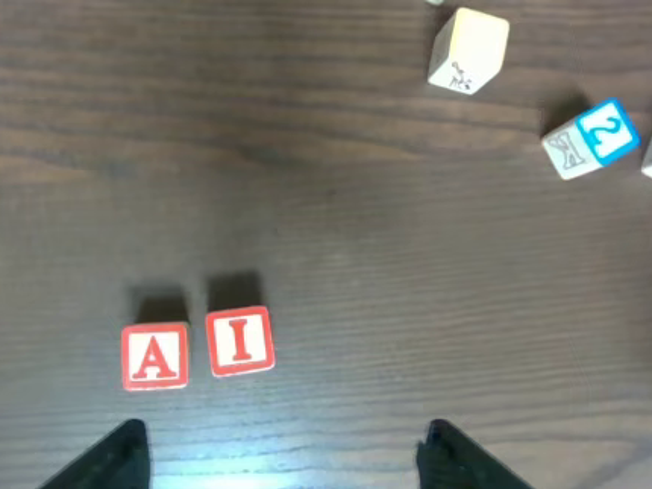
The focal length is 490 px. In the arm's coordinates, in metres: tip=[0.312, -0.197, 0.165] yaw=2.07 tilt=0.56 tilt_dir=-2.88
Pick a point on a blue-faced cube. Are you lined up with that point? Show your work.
Blue-faced cube: pixel (592, 141)
Spot straight below the gripper: (236, 370)
Gap right in the picture ~ 0.188 m
Gap up in the picture ~ 0.120 m
Picture right, in the arm's axes = (cos(yaw), sin(yaw)) = (cos(2.07), sin(2.07)) = (-0.479, 0.878)
Picture up, in the arm's axes = (-sin(yaw), cos(yaw)) = (-0.878, -0.479)
Move = gap right * picture right + gap up * picture up = 0.188 * (-0.479, 0.878) + 0.120 * (-0.878, -0.479) = (-0.195, 0.108) m
Goal = tip + move = (0.312, -0.197) + (-0.195, 0.108) = (0.117, -0.089) m
Distance to move = sqrt((-0.195)**2 + 0.108**2) = 0.223 m
Lined up (within 0.02 m)? 0.223 >= 0.02, so no
